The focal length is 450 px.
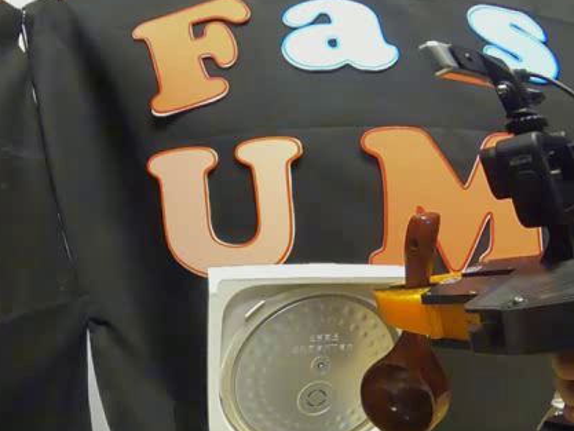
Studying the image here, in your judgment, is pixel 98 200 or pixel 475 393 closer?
pixel 475 393

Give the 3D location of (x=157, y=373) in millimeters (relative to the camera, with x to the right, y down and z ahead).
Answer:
(-312, 442, 985)

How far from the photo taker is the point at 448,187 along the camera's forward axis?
81.0cm

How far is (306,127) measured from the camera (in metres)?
0.89

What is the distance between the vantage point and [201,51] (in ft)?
3.19

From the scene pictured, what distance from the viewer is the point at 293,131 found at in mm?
899

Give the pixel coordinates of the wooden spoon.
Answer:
(404, 393)

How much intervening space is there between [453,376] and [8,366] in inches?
34.03

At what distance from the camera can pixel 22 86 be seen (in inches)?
38.79

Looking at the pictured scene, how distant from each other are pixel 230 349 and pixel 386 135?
0.60 metres

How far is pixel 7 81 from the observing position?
0.92 meters

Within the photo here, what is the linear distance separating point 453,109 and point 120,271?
0.86 meters

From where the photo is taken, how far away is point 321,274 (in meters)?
0.42

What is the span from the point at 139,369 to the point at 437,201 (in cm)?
81.2

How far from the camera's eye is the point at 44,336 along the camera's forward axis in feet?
2.54

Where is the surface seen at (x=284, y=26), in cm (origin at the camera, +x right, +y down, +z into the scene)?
(3.1, -49.5, 93.9)

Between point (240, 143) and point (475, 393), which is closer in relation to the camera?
point (475, 393)
